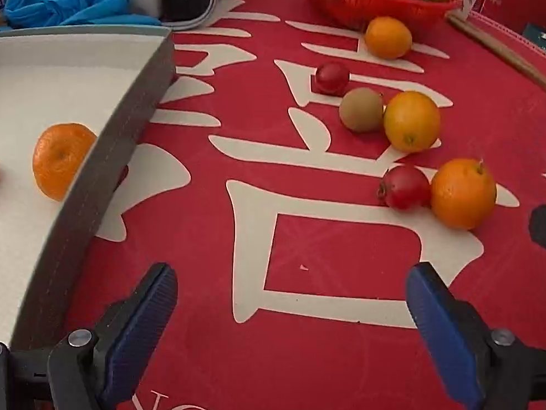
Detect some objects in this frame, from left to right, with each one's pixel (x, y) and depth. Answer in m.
1. orange fruit: [60, 151]; 0.123 m
2. small red fruit: [331, 78]; 0.204 m
3. orange fruit: [384, 37]; 0.234 m
4. small red fruit: [402, 187]; 0.151 m
5. orange fruit: [412, 120]; 0.168 m
6. orange fruit: [464, 191]; 0.141 m

